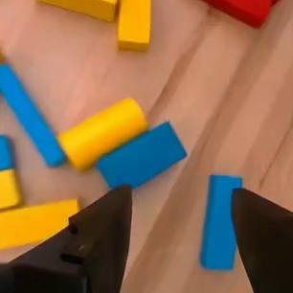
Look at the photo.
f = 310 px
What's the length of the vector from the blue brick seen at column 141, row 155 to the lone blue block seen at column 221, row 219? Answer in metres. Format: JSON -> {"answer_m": 0.086}
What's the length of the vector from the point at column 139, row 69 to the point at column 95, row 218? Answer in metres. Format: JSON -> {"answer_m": 0.193}
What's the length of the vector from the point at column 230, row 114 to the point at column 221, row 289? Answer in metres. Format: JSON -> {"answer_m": 0.150}
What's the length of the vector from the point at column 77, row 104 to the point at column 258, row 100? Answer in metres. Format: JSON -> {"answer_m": 0.157}
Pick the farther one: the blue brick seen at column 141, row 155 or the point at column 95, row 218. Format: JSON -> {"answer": "blue brick seen at column 141, row 155"}
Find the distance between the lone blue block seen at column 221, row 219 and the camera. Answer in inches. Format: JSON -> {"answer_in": 9.7}
